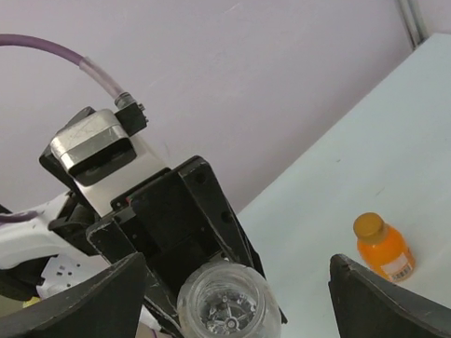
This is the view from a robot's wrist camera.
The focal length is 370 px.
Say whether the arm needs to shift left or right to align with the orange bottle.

right

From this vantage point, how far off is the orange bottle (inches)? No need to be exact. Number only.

19

